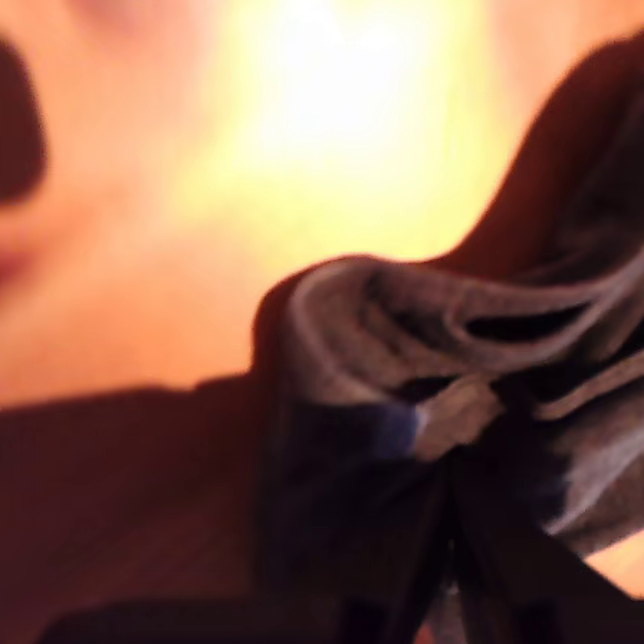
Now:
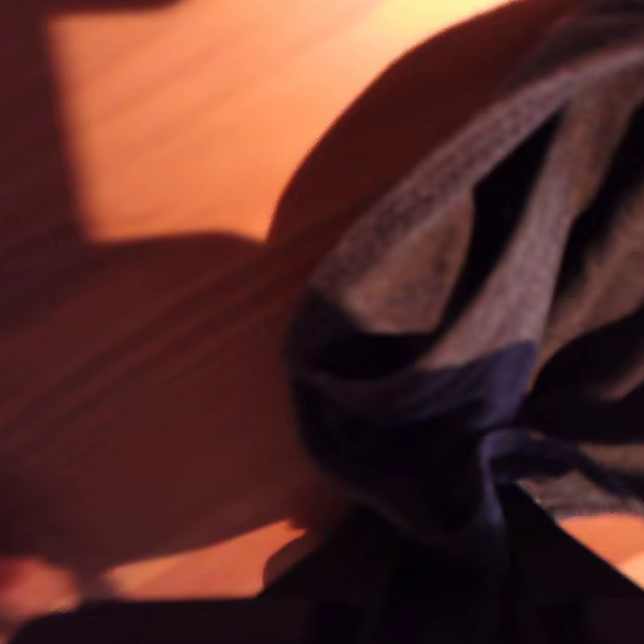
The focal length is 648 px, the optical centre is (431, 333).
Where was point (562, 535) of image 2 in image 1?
on the gripper
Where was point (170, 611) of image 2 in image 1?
on the gripper
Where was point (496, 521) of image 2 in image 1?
on the gripper
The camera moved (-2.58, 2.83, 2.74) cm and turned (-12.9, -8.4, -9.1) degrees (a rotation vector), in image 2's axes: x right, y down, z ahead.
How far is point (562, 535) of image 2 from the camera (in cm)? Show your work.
Match in image 1: it moves with the camera, so can't triangulate
Depth ≈ 9.4 cm
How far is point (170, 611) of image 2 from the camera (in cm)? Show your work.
Match in image 1: it moves with the camera, so can't triangulate
Depth ≈ 5.7 cm
